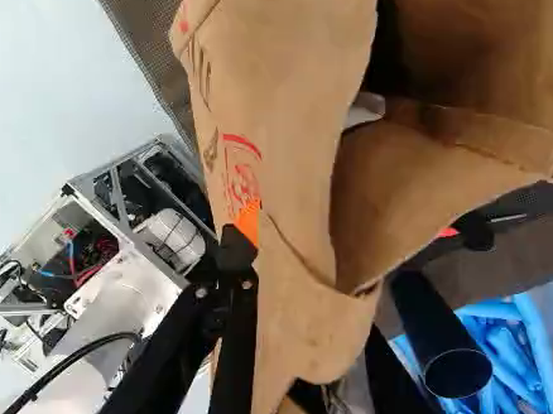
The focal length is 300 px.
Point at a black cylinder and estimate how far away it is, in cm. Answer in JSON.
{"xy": [453, 364], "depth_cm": 41.6}
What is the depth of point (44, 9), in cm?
103.0
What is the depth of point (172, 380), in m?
0.099
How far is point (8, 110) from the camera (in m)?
1.139
